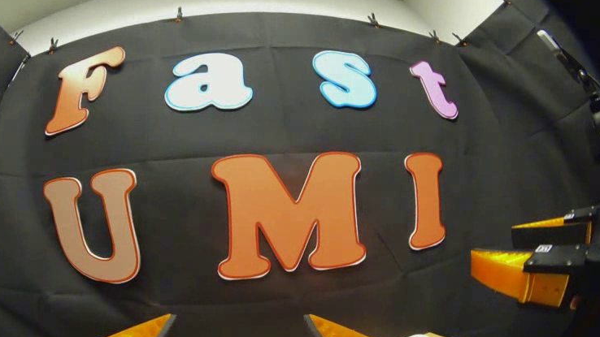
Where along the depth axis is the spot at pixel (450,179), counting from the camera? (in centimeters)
Around 73.0 cm
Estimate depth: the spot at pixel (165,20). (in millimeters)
Around 638 mm
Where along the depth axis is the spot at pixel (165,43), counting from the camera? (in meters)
Around 0.622 m
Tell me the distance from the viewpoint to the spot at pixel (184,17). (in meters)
Around 0.658 m
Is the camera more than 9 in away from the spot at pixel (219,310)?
Yes
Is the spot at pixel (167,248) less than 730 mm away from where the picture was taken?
Yes
